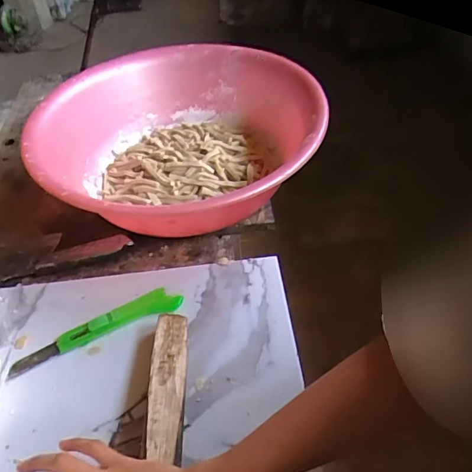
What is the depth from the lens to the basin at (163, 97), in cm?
67.0
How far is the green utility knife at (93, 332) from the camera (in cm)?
50.4
